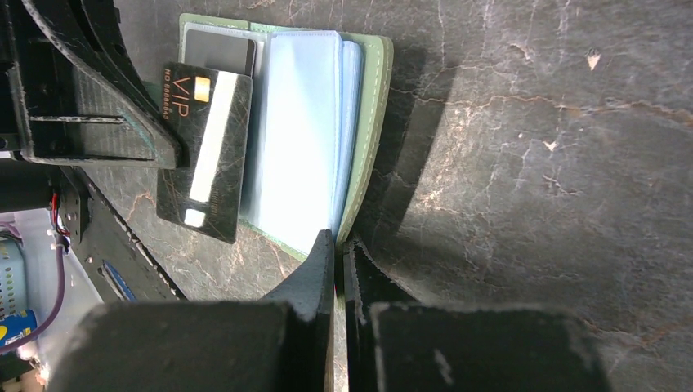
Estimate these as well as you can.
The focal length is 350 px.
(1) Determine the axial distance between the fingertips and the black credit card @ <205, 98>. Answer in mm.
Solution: Something like 64 millimeters.
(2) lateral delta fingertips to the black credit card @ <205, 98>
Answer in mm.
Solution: 66 millimeters left or so.
